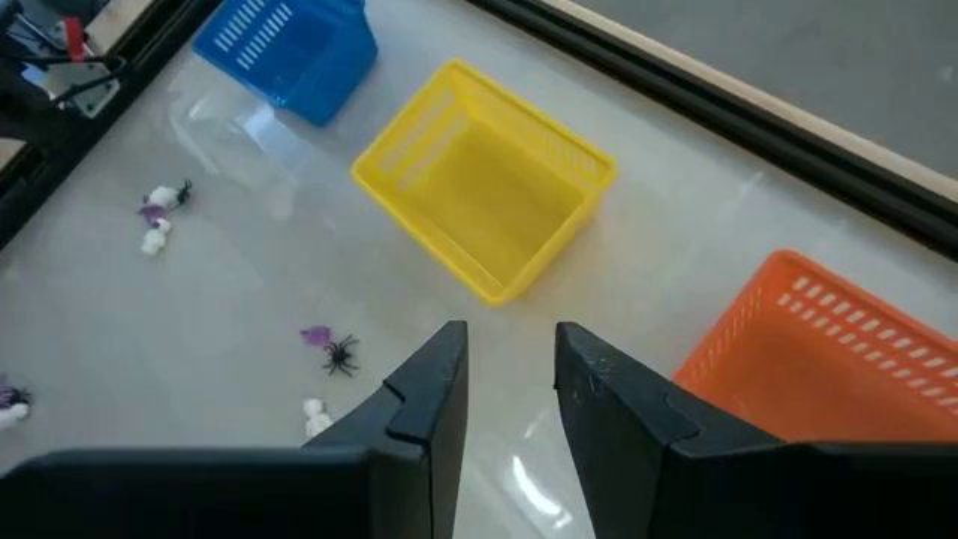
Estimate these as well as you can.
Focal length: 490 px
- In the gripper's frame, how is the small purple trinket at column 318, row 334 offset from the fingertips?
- 0.134 meters left, then 0.128 meters down, then 0.243 meters forward.
